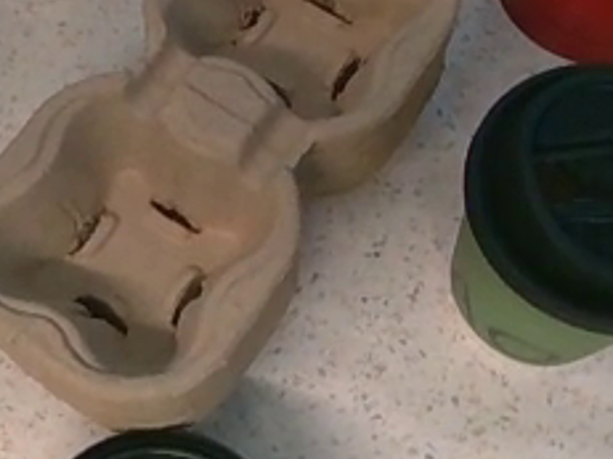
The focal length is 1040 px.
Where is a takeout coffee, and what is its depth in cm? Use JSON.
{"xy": [595, 218], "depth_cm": 30.5}
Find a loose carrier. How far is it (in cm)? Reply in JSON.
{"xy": [197, 176], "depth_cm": 36.9}
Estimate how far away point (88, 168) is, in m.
0.38
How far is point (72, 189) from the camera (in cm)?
37.5
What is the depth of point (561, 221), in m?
0.30
